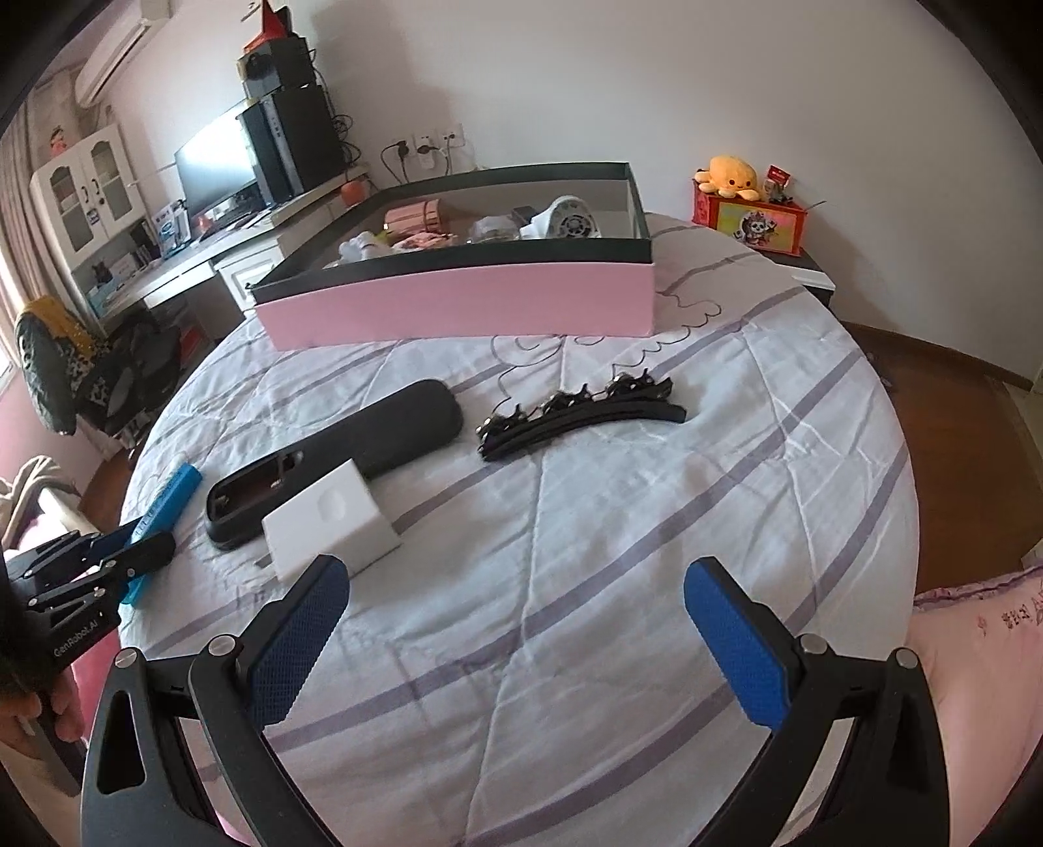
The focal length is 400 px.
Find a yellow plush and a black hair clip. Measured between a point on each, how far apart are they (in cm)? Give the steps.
Yellow plush: pixel (729, 178), depth ≈ 79.3 cm
Black hair clip: pixel (628, 398), depth ≈ 17.3 cm
Offset across the image ≈ 88.9 cm
Depth offset = 79.3 − 17.3 = 62.0 cm
Total distance = √(offset across the image² + depth offset²) = √(88.9² + 62.0²) = 108.4 cm
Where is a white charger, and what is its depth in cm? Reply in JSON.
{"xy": [334, 516], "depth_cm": 14.1}
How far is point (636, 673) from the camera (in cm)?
10.5
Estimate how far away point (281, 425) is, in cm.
21.3
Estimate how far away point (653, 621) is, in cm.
11.5
